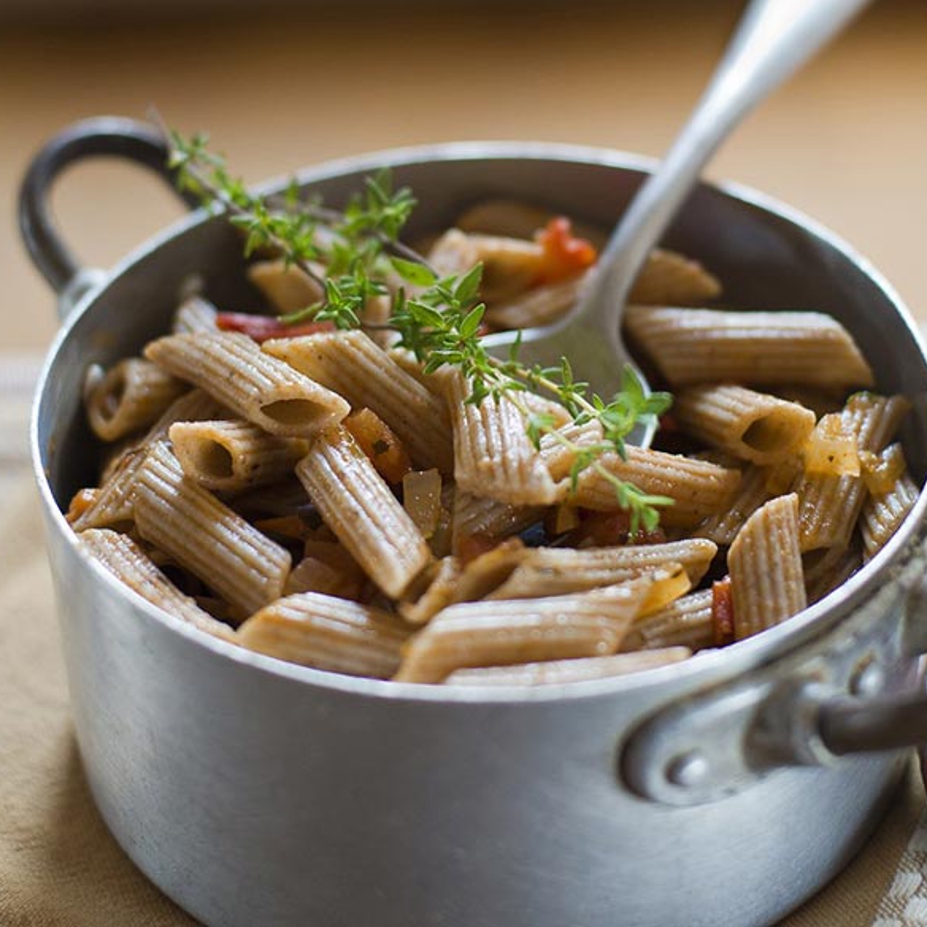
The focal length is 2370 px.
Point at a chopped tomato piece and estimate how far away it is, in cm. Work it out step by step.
Pixel: (269, 326)
Endpoints: (216, 323), (332, 330)
Size in pixels = sqrt((332 - 216)**2 + (330 - 323)**2) = 116 px
Physical size ~ 2.4 cm
Distance = focal length * physical size / size in pixels = 2370 * 2.4 / 116 = 49.0 cm
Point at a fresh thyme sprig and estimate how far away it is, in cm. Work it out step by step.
Pixel: (419, 311)
Endpoints: (167, 130), (672, 502)
Size in pixels = sqrt((672 - 167)**2 + (502 - 130)**2) = 627 px
Physical size ~ 12.3 cm
Distance = focal length * physical size / size in pixels = 2370 * 12.3 / 627 = 46.5 cm
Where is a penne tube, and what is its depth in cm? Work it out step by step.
Pixel: (521, 630)
Endpoints: (403, 659), (642, 602)
Size in pixels = sqrt((642 - 403)**2 + (659 - 602)**2) = 246 px
Physical size ~ 4.3 cm
Distance = focal length * physical size / size in pixels = 2370 * 4.3 / 246 = 41.4 cm
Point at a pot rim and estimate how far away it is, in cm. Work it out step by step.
Pixel: (519, 694)
Endpoints: (37, 396), (926, 516)
Size in pixels = sqrt((926 - 37)**2 + (516 - 396)**2) = 897 px
Physical size ~ 15.1 cm
Distance = focal length * physical size / size in pixels = 2370 * 15.1 / 897 = 39.9 cm
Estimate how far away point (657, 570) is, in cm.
42.8
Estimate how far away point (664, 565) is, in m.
0.430
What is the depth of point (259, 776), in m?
0.410
